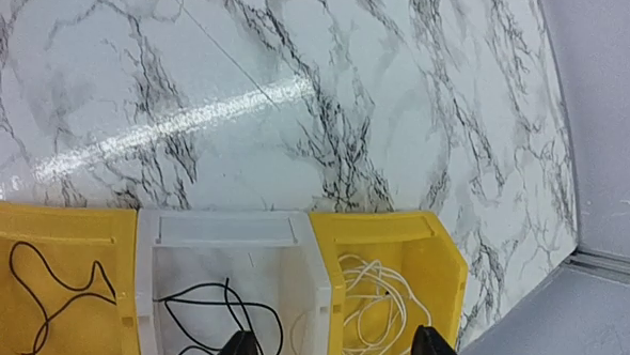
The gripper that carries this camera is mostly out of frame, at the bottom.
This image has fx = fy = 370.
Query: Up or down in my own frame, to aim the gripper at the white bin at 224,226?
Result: down
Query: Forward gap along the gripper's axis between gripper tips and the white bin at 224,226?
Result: about 0.131 meters
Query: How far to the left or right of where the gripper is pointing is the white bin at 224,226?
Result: left 0.072 meters
